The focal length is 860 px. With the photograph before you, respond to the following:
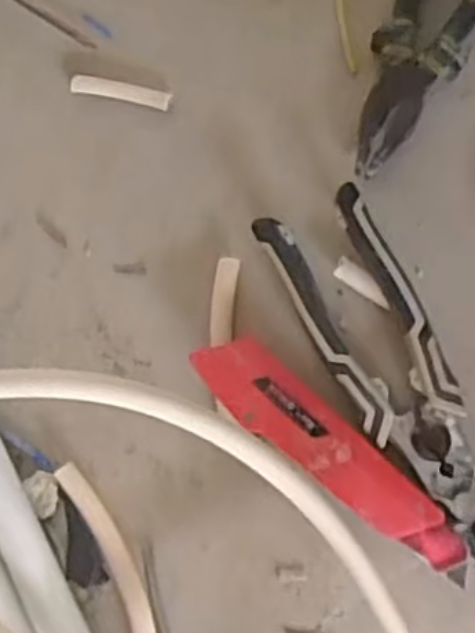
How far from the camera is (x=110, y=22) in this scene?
0.468 metres

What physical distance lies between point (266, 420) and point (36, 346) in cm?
12.2

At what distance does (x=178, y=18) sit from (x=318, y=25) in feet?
0.261

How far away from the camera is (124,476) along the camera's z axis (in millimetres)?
424

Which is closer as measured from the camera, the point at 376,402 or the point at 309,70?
the point at 376,402

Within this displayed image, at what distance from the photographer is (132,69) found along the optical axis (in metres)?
0.462

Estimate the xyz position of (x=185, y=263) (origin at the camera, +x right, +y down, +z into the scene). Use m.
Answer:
(-0.027, -0.028, 0.446)

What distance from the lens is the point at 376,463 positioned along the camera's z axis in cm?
41.0

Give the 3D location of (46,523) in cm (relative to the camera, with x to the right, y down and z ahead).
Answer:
(-8.8, 9.4, 41.4)

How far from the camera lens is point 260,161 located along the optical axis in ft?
1.492

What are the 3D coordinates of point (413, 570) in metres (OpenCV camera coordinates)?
(0.084, 0.119, 0.426)

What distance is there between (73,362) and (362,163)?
7.07 inches

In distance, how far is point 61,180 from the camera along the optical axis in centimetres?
45.3

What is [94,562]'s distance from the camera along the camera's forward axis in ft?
1.365

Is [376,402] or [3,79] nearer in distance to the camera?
[376,402]

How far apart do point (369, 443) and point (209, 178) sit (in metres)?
0.157

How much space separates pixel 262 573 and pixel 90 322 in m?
0.146

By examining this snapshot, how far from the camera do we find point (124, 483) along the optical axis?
42.4 centimetres

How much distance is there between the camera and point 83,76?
45.9 cm

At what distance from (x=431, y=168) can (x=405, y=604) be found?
219mm

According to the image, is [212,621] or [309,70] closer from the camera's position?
[212,621]
